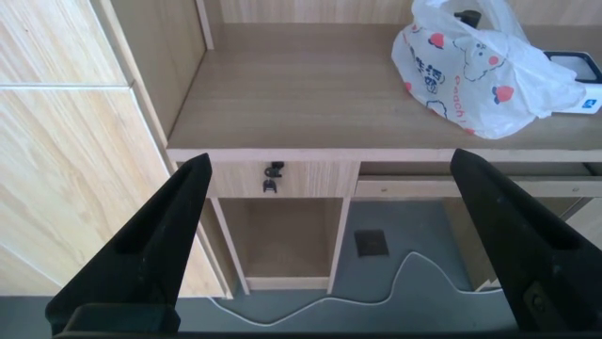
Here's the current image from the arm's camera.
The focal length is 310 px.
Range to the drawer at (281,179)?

It's about 0.551 m away.

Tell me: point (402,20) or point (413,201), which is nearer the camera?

Point (402,20) is closest.

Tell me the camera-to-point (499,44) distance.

Approximately 0.414 m.

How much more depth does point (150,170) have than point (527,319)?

I'd say 0.429 m.

